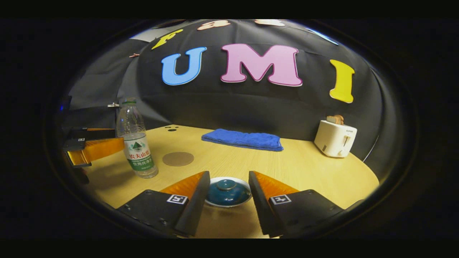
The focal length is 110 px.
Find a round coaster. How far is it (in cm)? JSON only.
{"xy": [176, 158], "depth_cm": 32.6}
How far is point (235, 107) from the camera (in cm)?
59.6
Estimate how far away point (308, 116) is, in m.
0.496
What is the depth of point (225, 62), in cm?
50.5
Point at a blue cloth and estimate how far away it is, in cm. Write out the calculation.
Position in the image: (259, 141)
Edges: (202, 135), (280, 143)
Apparent size = √((280 − 202)² + (143 − 135)²) = 78 px
Actual size ≈ 36.0 cm
Distance from the camera = focal length × actual size / apparent size = 110 × 36.0 / 78 = 50.8 cm
